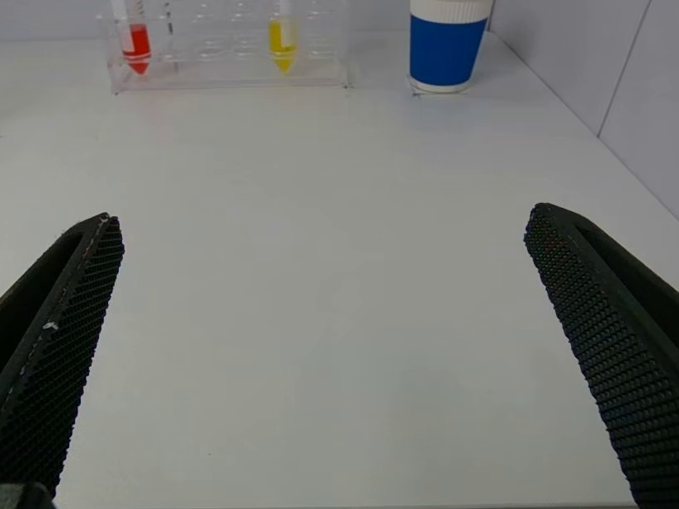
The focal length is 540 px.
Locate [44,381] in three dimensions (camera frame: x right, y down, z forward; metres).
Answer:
(-0.046, 0.020, 0.080)

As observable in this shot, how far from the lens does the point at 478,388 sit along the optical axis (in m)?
0.260

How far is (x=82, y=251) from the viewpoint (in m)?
0.102

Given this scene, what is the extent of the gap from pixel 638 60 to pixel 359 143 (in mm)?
210

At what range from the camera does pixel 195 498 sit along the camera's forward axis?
0.209m

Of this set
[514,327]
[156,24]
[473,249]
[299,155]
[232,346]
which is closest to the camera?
[232,346]

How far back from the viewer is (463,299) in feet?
1.008

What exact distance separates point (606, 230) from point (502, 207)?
6.5 centimetres

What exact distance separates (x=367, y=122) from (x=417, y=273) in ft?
0.653

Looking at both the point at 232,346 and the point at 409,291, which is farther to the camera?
the point at 409,291

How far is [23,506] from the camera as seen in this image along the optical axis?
57 millimetres

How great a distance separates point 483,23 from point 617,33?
110mm

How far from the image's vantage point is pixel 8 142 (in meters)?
0.429

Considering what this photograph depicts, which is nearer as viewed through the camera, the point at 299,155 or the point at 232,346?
the point at 232,346

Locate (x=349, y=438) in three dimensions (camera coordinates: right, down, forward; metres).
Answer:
(0.004, 0.079, 0.235)

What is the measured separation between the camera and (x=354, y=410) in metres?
0.246

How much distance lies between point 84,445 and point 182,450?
0.143ft

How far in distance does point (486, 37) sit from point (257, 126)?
1.136 ft

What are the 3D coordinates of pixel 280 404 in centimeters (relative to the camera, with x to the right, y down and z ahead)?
(-2.8, 6.9, 24.6)

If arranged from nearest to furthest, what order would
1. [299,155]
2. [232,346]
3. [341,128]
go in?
1. [232,346]
2. [299,155]
3. [341,128]

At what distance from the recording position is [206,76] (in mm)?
531

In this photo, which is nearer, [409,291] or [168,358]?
[168,358]

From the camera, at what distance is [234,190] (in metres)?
0.383
